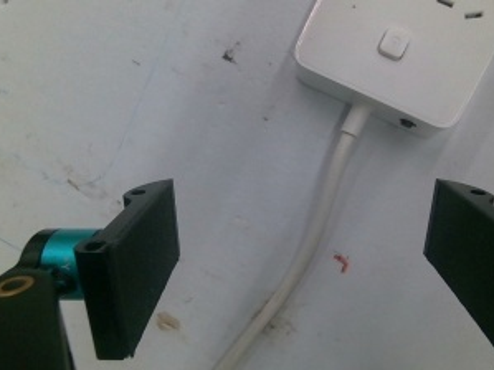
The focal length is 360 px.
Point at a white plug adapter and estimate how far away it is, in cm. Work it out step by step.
Position in the image: (394, 53)
Edge pixels: (299, 66), (486, 66)
Apparent size = 486 − 299 = 187 px
Physical size ≈ 8.6 cm
Distance from the camera = focal length × physical size / apparent size = 360 × 8.6 / 187 = 16.6 cm
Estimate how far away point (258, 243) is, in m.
0.212
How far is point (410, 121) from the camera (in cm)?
17.7
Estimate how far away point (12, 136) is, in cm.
23.2
